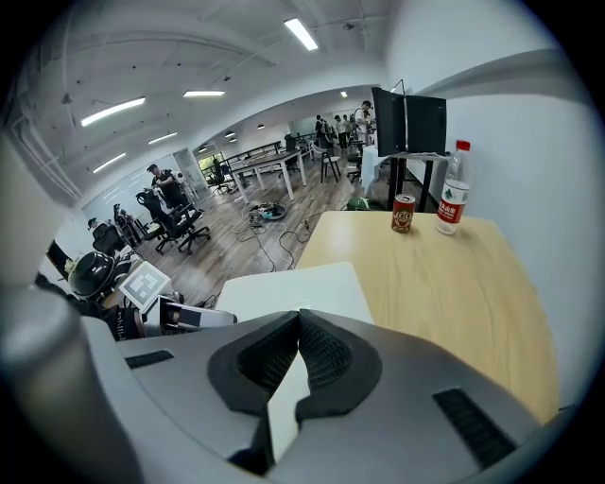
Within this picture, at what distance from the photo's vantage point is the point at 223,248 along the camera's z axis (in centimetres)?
181.5

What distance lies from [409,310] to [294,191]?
2803 mm

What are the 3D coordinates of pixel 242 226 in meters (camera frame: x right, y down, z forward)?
(-0.897, -0.181, 2.147)

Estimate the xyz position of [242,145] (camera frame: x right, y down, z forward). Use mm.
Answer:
(-2279, -3707, 4893)

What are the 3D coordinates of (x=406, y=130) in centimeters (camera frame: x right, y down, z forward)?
(86.3, -86.9, 83.5)

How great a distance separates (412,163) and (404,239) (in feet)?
9.699

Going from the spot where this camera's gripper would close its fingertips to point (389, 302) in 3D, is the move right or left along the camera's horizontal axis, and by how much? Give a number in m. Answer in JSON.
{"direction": "right", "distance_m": 0.163}

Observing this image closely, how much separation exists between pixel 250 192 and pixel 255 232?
206.8 cm

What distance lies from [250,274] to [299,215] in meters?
1.062

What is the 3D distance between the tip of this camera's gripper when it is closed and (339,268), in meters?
0.149

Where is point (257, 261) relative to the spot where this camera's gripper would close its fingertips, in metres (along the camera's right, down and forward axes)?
(-0.437, 0.195, 1.356)

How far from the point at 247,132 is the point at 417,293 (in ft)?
21.358

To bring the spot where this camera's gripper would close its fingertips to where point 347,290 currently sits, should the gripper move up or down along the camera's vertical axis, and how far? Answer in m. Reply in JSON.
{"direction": "down", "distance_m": 0.028}

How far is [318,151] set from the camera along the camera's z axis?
2496 mm

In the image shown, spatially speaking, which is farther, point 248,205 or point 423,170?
point 248,205

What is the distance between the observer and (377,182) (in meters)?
2.317

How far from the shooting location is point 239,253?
1.635 meters

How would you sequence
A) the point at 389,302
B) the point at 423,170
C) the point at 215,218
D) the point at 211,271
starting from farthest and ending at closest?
the point at 215,218
the point at 423,170
the point at 211,271
the point at 389,302

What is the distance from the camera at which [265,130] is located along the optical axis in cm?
468.7

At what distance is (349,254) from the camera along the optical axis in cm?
31.9

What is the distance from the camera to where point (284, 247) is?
1.529 metres

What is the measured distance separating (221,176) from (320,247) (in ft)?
16.658

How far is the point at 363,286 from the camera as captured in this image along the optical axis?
0.248m

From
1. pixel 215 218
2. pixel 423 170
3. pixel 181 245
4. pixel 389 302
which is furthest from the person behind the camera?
pixel 215 218

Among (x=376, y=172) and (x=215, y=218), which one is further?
(x=215, y=218)

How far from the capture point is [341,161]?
401.2 cm

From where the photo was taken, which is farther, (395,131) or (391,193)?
(391,193)
